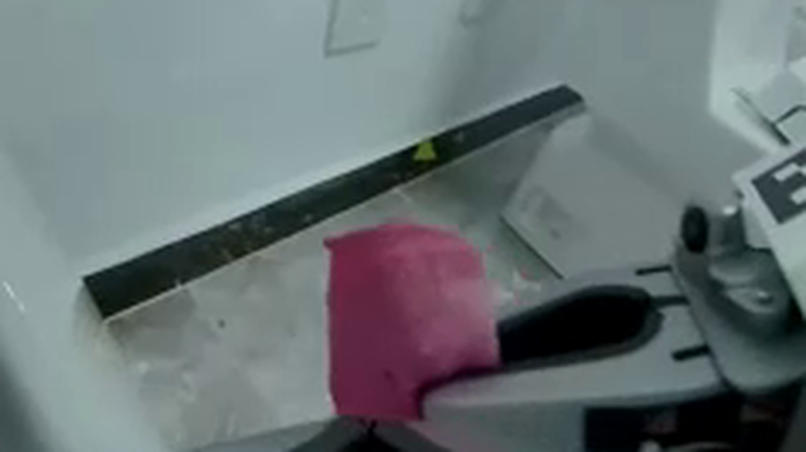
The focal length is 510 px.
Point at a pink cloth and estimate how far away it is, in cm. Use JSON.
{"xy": [413, 317], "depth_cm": 19.0}
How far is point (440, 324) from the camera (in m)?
0.189
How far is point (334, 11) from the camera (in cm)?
56.7
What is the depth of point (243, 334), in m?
0.633
